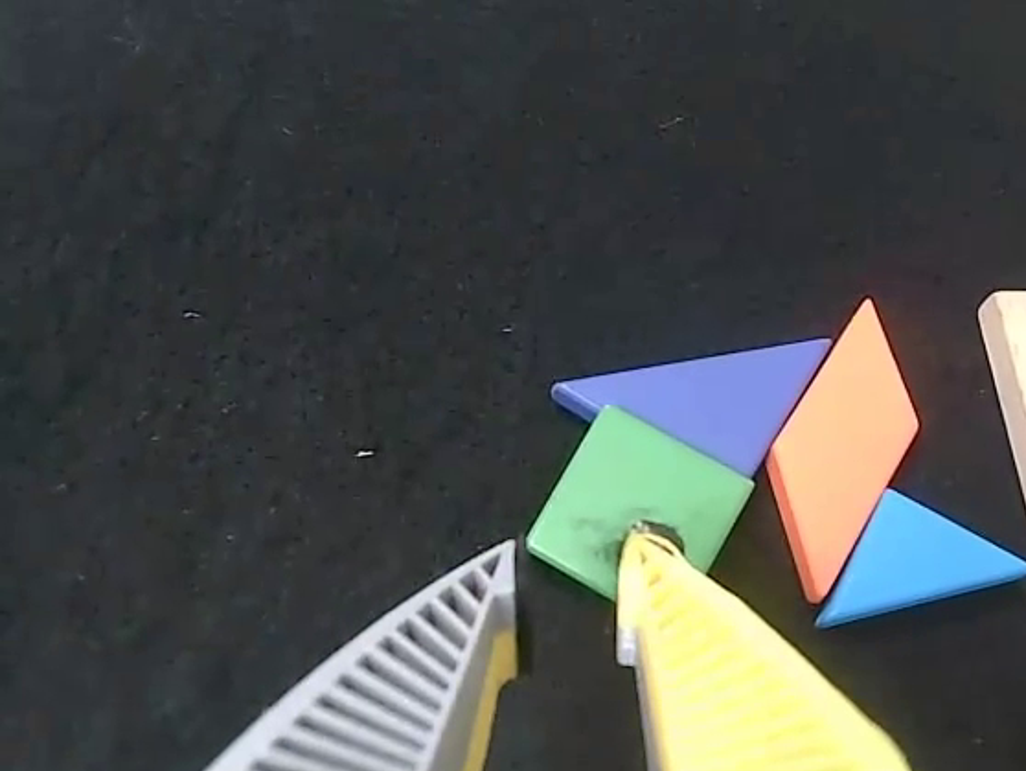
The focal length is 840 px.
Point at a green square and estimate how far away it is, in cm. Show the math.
Position in the image: (644, 516)
Edge pixels: (595, 590), (680, 442)
Size in the image = sqrt((680 - 595)^2 + (590 - 442)^2) = 171 px
Physical size: about 3.4 cm
Depth = focal length * physical size / size in the image = 840 * 3.4 / 171 = 16.7 cm
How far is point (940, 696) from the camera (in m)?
0.17
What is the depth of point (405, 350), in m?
0.19
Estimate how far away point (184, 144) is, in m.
0.21
